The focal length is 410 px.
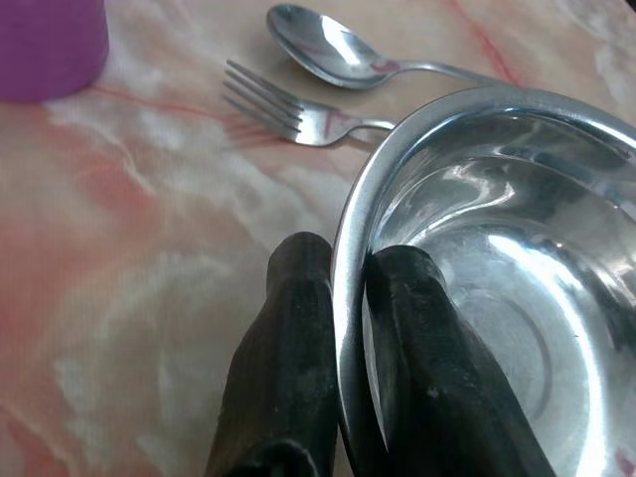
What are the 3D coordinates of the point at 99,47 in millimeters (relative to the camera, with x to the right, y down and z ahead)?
(-82, -71, 147)

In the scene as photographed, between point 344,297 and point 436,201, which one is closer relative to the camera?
point 344,297

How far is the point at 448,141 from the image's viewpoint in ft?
0.375

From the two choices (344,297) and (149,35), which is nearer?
(344,297)

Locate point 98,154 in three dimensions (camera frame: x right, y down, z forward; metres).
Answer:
(-0.078, -0.030, 0.141)

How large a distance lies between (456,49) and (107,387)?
220 millimetres

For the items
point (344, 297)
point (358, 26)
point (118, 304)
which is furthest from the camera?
point (358, 26)

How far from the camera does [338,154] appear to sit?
163mm

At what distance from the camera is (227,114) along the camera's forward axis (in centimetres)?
16.1

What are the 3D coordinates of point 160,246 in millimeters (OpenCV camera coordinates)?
(-52, 2, 132)

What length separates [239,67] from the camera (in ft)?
0.560

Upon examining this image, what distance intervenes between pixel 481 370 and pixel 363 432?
2.2 cm

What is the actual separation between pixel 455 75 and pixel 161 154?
14.8cm

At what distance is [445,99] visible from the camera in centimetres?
10.7

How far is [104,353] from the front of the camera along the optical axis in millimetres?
115

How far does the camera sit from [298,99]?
0.169 m

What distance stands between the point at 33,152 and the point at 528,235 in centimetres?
17.7

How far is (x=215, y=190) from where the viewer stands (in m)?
0.145

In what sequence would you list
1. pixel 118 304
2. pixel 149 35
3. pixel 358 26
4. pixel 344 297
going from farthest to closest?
pixel 358 26 > pixel 149 35 > pixel 118 304 > pixel 344 297

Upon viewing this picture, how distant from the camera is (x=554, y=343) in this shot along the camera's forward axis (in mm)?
141

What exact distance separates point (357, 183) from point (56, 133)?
0.116 meters

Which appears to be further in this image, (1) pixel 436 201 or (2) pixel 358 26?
(2) pixel 358 26

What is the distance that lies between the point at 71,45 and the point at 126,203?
0.174 feet
